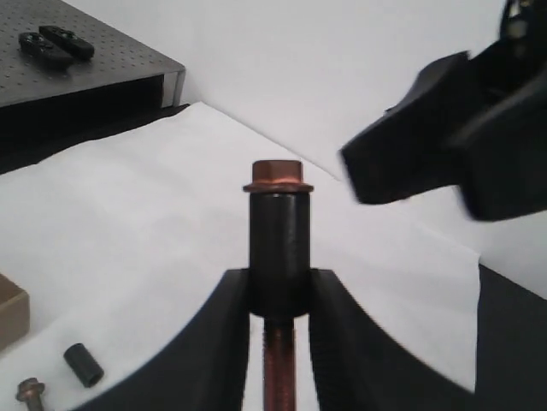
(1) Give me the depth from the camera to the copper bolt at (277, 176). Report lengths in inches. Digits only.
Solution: 4.6
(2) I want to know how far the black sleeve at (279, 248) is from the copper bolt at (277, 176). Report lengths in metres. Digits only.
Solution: 0.020
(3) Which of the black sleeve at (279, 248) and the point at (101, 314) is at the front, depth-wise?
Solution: black sleeve at (279, 248)
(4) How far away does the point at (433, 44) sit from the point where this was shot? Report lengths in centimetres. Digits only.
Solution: 57.9
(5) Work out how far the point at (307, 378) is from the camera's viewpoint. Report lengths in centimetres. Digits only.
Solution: 40.7
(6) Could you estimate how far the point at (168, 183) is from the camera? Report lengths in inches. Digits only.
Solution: 22.8
